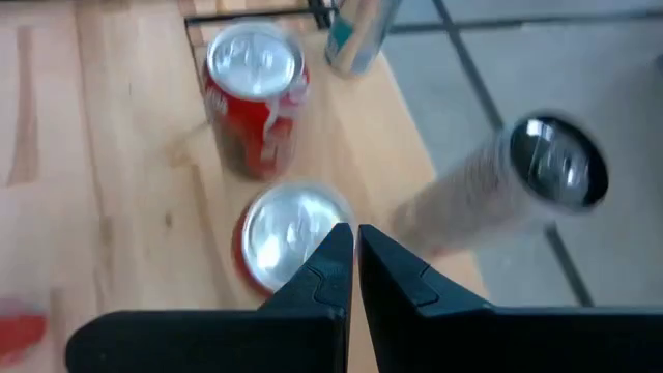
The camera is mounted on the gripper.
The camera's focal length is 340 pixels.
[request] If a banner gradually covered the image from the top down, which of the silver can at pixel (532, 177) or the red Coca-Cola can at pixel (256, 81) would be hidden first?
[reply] the red Coca-Cola can
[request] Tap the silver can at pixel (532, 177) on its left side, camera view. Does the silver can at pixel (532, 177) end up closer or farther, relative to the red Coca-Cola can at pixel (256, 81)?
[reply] farther
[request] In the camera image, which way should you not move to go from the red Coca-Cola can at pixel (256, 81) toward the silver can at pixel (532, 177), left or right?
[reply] left
